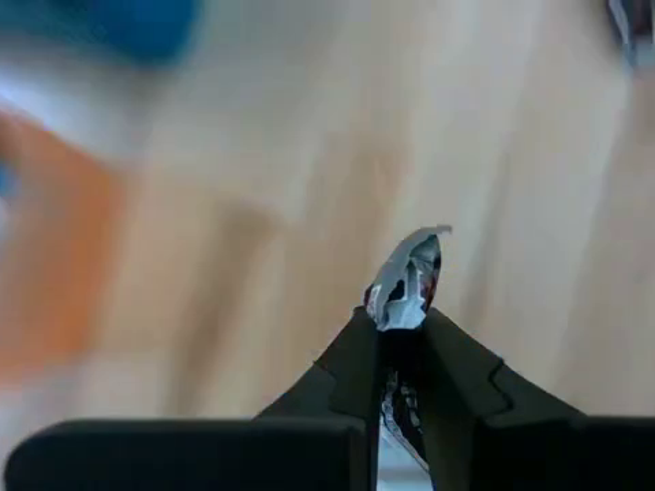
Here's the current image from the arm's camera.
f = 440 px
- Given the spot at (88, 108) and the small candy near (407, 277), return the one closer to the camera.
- The small candy near (407, 277).
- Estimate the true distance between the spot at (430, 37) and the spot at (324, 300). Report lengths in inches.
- They're about 5 in apart.
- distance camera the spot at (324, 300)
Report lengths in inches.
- It's about 9 in away.
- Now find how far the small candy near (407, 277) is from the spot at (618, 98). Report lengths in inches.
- I get 7 in.
